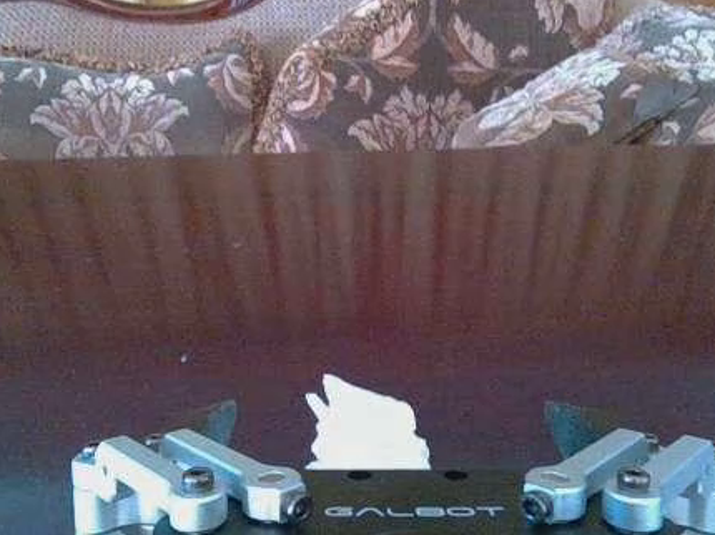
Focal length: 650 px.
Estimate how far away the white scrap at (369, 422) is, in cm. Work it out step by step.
True span ≈ 3.8 cm
Endpoints: (316, 422), (416, 422)
Apparent span = 416 - 316 = 100 px
Distance = focal length * true span / apparent span = 650 * 3.8 / 100 = 24.7 cm
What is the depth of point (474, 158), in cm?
45.9
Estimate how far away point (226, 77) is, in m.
1.394
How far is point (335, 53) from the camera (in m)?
1.319
